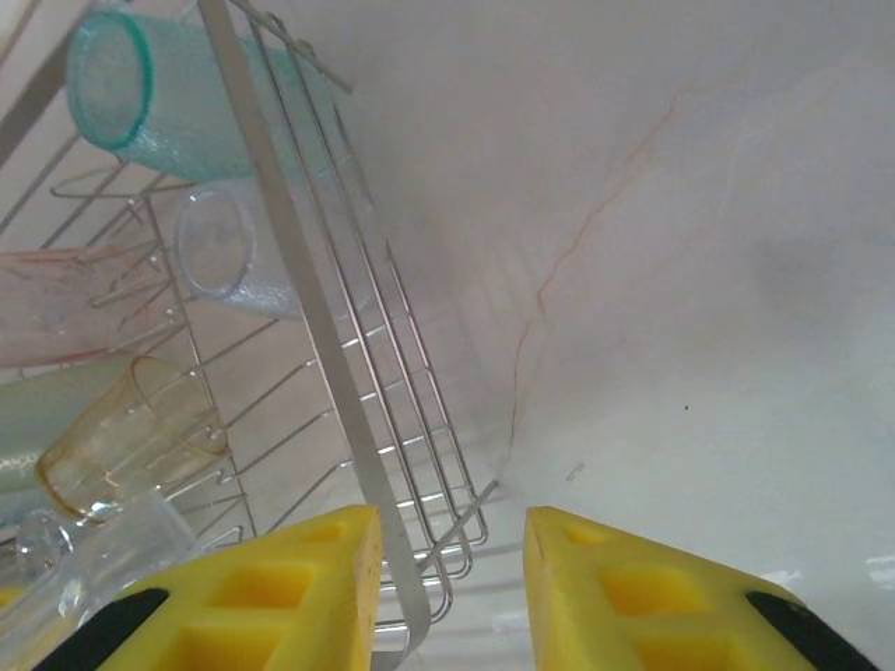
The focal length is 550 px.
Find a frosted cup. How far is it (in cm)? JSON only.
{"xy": [51, 290], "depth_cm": 35.9}
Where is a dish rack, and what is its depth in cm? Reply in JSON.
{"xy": [350, 408], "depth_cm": 20.2}
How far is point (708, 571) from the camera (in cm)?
6.9
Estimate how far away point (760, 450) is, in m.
0.23
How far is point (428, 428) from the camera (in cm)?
30.9
